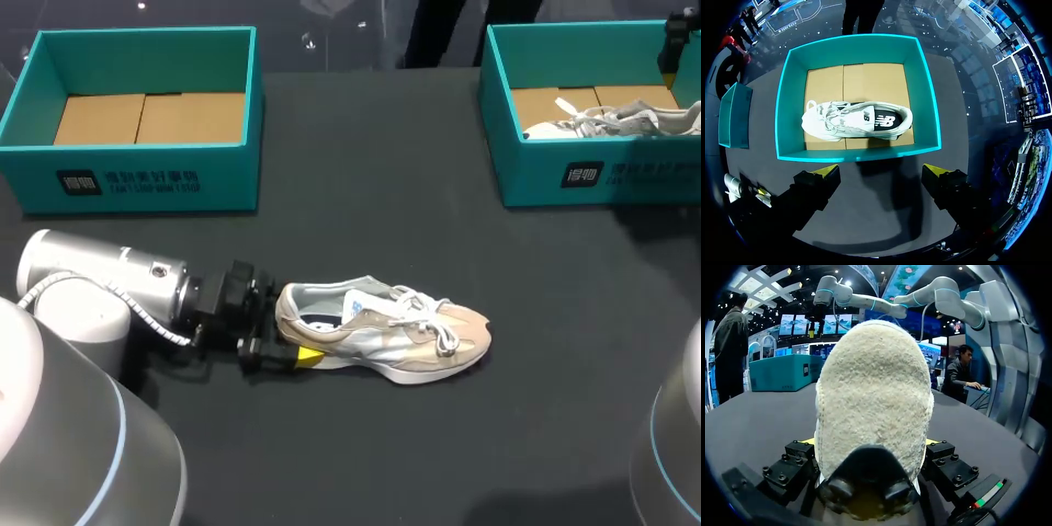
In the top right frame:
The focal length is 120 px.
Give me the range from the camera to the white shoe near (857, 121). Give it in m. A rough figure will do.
0.24 m.
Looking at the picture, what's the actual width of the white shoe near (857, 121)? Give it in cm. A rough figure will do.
8 cm.
